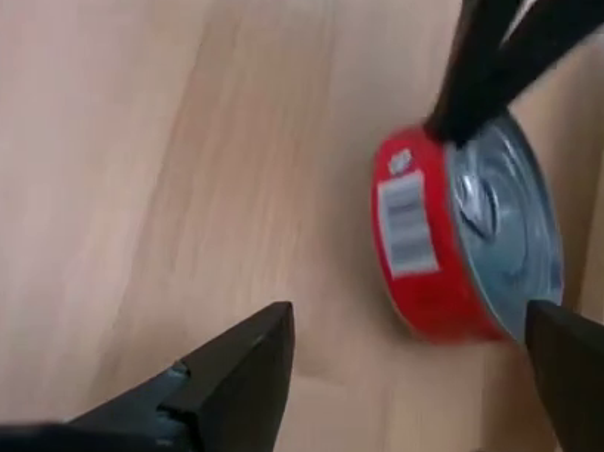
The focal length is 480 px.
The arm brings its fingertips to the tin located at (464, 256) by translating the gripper 0.017 metres right, 0.002 metres up and 0.033 metres forward.
